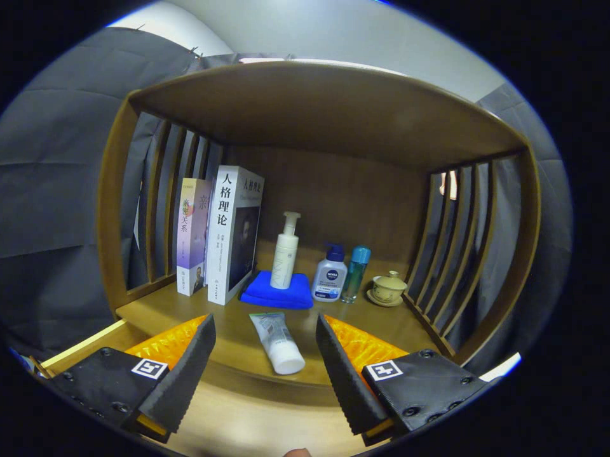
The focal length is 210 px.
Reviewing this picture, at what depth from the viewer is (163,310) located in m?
0.251

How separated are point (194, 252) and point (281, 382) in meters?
0.272

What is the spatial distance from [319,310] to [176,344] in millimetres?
314

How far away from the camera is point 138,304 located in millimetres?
236

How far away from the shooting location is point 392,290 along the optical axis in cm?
38.9

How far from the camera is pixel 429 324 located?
0.304m

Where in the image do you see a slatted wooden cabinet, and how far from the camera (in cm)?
(317, 108), 24.7 cm

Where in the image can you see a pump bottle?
[284, 253]

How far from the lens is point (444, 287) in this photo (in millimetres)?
311

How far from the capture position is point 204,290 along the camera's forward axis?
35.3cm

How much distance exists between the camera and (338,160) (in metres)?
0.468

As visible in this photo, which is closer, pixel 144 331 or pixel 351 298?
pixel 144 331

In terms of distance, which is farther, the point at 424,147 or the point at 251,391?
the point at 424,147

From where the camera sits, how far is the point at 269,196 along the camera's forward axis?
486mm

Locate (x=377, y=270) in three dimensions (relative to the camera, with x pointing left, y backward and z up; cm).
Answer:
(-18.2, -48.6, -11.6)

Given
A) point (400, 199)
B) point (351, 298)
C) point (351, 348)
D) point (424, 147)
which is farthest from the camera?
point (400, 199)

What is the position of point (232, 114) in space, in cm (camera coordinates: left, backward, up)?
(10.8, -27.4, 21.5)

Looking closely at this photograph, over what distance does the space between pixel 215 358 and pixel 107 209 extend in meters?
0.265

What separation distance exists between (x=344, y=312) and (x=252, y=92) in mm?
439
